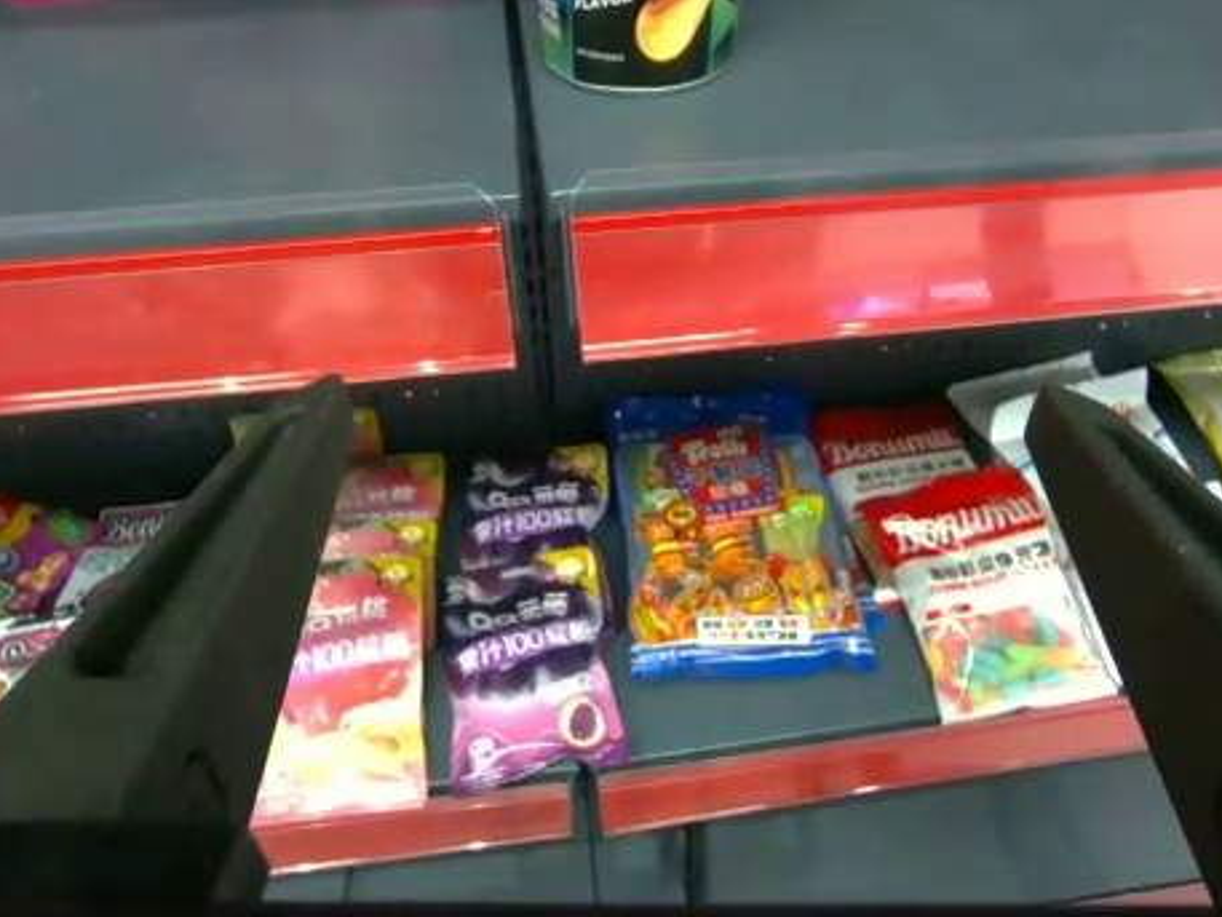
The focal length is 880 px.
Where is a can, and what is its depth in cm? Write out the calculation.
Position in the image: (640, 9)
Edges: (541, 24), (736, 24)
Size in pixels = 736 - 541 = 195 px
Real size ~ 6.1 cm
Depth = focal length * real size / size in pixels = 880 * 6.1 / 195 = 27.5 cm
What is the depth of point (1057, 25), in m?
0.299
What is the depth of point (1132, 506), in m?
0.099
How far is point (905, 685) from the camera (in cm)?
58.5
